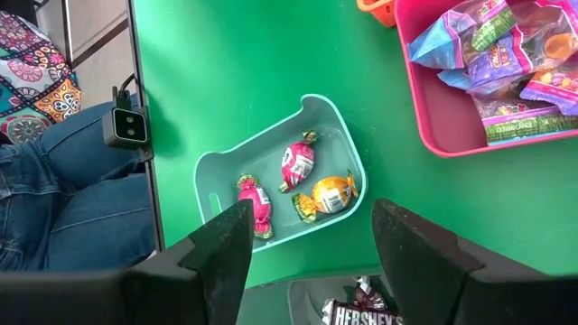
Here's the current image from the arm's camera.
With 0.41 metres more along my pointing direction, would I still be short of the teal bin at [209, 176]? Nope
Is the teal bin at [209, 176] sitting left or right of the fingertips? Left
